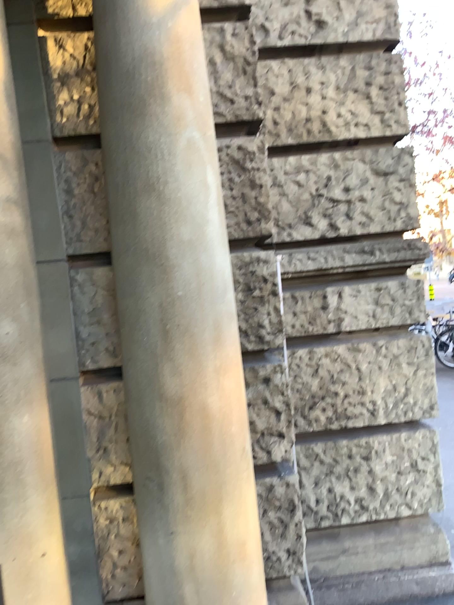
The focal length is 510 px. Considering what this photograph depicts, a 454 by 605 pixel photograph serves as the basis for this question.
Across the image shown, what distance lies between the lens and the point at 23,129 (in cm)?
208

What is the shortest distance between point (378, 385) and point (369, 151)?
49.3 inches

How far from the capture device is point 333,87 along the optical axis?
2674mm

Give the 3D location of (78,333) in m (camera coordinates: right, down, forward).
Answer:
(-0.65, 0.16, 2.22)

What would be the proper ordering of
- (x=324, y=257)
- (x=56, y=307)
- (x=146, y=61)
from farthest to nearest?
(x=324, y=257) → (x=56, y=307) → (x=146, y=61)

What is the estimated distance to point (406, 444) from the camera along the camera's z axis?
2699mm

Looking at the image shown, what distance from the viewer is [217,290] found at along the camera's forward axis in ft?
5.40

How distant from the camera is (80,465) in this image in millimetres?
2174

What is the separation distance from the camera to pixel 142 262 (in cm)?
159

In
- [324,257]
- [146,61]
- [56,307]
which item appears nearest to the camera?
[146,61]

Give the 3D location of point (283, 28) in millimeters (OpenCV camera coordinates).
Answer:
(305, -1411, 2666)

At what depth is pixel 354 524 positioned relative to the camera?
8.91 feet

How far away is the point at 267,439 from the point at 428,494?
1.10 meters

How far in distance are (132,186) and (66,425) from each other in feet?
3.73

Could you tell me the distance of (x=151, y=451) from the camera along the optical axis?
1602 millimetres

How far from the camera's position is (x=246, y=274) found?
2195mm

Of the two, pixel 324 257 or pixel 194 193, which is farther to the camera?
pixel 324 257

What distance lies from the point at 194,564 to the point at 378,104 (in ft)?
7.68

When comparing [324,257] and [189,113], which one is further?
[324,257]

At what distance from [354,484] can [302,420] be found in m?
0.44

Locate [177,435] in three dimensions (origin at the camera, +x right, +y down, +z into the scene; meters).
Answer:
(-0.15, 0.43, 1.57)

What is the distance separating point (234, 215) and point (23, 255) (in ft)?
3.06
